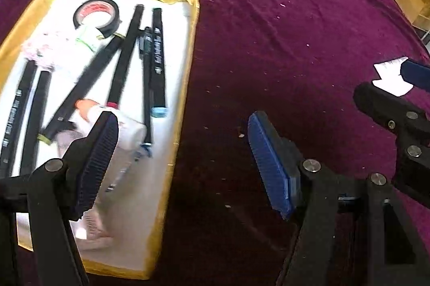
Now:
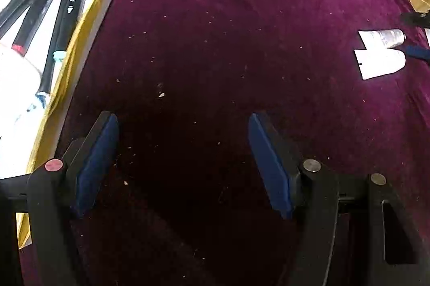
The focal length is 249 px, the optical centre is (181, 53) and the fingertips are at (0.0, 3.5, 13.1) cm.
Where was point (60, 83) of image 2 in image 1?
[166, 135]
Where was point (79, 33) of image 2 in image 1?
[175, 91]
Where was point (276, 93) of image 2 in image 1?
[320, 124]
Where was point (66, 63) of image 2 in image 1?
[169, 117]
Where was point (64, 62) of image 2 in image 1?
[167, 116]
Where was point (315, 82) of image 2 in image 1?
[346, 111]
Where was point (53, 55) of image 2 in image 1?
[151, 110]
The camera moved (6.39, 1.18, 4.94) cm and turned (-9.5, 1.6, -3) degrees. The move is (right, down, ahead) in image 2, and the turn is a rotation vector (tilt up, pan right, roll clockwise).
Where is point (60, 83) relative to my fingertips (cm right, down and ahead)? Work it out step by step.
Same point in image 1: (166, 135)
Lens distortion: too large to triangulate
Estimated depth ≈ 14.1 cm
Right of the camera ≈ -7.6 cm
Down from the camera ≈ 1.9 cm
From the fingertips = (right, down, depth) − fingertips = (-7.6, 1.9, 14.1) − (0.0, 3.5, 13.1) = (-7.6, -1.6, 1.0) cm
If I closed now, would that point be between the fingertips? no
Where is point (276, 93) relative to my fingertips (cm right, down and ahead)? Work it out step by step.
Same point in image 1: (320, 124)
Lens distortion: too large to triangulate
Estimated depth ≈ 20.9 cm
Right of the camera ≈ 8.5 cm
Down from the camera ≈ 3.6 cm
From the fingertips = (right, down, depth) − fingertips = (8.5, 3.6, 20.9) − (0.0, 3.5, 13.1) = (8.5, 0.1, 7.8) cm
If I closed now, would that point be between the fingertips? no
